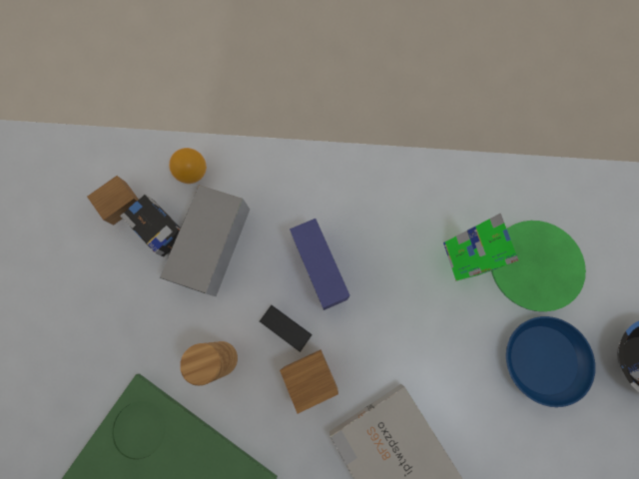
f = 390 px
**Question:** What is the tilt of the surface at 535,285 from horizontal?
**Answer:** 0 deg

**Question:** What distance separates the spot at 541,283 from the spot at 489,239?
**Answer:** 0.10 m

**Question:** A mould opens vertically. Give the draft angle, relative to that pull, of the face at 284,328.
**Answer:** 90 deg

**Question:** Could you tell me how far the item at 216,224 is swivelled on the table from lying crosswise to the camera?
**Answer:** 72 deg

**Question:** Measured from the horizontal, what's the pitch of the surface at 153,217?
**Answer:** 0 deg

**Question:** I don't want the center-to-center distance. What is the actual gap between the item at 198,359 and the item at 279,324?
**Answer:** 0.04 m

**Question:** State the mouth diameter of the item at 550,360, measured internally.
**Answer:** 0.08 m

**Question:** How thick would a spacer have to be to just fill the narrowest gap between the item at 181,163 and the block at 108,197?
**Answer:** 0.05 m

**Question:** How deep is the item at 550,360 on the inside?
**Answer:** 0.01 m

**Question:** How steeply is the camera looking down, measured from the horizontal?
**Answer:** 77 deg

